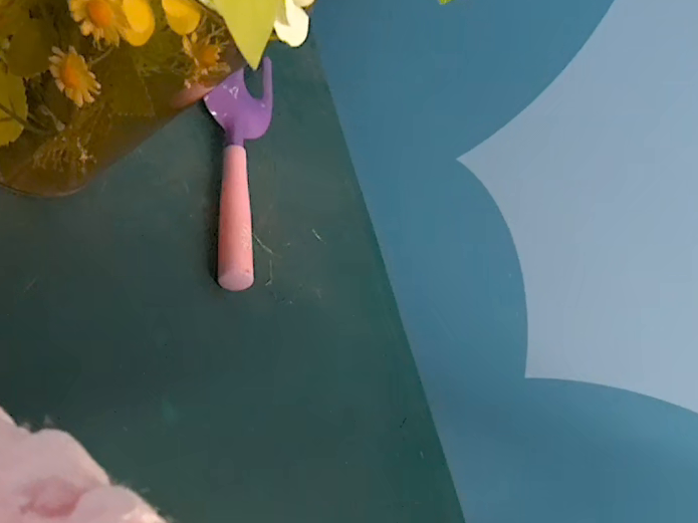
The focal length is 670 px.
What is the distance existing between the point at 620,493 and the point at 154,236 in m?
0.460

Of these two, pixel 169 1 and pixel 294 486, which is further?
pixel 294 486

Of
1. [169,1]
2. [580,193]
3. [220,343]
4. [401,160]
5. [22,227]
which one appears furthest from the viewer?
[401,160]

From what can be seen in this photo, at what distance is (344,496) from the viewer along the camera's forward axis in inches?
20.27

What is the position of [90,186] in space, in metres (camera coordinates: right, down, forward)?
(-0.158, -0.040, 0.413)

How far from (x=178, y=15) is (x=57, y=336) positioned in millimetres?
168

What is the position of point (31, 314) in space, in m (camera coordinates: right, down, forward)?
(-0.173, 0.027, 0.350)

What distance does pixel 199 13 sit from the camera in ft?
0.986

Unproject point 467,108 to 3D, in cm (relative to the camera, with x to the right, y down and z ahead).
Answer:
(9.9, -11.7, 66.6)

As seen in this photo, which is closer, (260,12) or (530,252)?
(260,12)

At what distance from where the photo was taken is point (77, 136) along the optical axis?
0.350 metres

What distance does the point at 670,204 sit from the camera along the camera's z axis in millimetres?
595

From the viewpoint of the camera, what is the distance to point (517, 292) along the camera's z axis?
2.127 ft

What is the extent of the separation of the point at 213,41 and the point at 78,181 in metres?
0.126

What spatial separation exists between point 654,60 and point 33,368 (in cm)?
50.8

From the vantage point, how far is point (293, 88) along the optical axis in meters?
0.638

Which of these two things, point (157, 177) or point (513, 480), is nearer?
point (157, 177)

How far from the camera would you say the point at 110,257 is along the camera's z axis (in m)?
0.407

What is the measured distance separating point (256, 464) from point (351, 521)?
4.34 inches

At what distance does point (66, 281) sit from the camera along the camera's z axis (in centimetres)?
37.5

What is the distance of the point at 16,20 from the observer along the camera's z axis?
313 millimetres

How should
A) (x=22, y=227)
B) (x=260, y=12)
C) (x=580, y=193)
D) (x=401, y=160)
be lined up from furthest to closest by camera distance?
(x=401, y=160)
(x=580, y=193)
(x=22, y=227)
(x=260, y=12)

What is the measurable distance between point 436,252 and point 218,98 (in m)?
0.260
